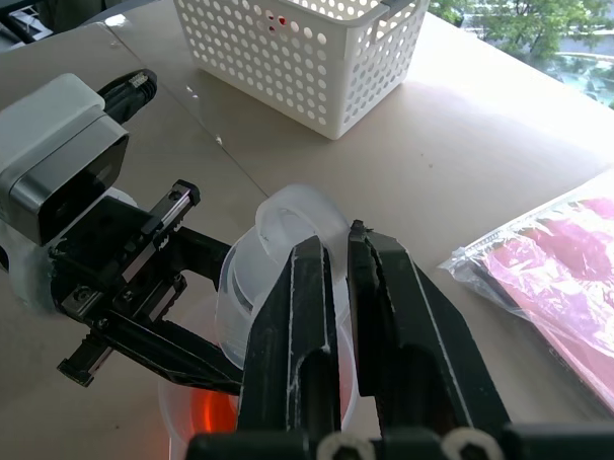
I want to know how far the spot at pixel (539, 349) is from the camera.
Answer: Around 298 mm.
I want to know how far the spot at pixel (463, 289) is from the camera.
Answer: Around 323 mm.
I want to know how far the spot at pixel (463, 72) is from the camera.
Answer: Around 484 mm.
